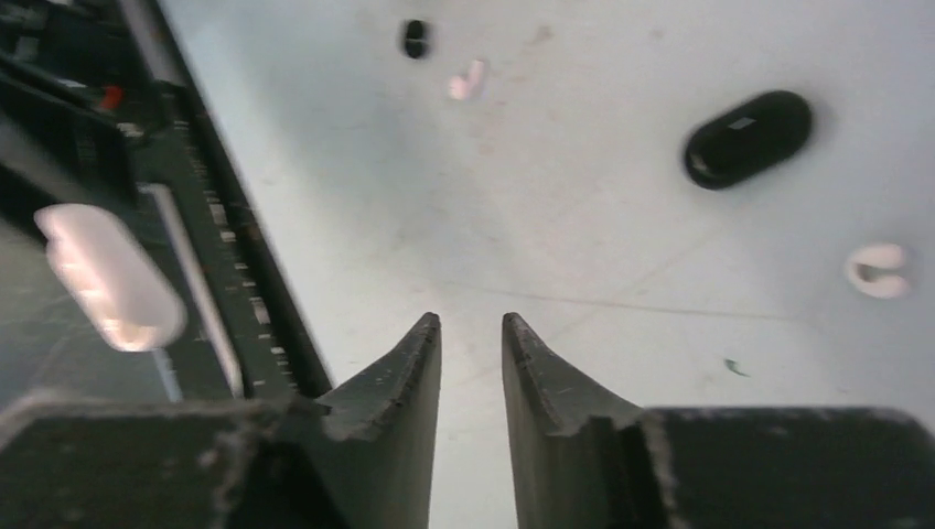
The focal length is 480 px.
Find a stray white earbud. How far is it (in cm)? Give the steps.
Pixel: (871, 267)
Endpoints: (873, 245), (879, 298)
Span in the image = sqrt((879 - 873)^2 + (298 - 245)^2) = 53 px
Real span: about 2.7 cm
Depth = focal length * real span / span in the image = 480 * 2.7 / 53 = 24.5 cm
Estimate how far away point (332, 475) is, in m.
0.049
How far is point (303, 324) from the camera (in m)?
0.380
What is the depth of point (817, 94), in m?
0.256
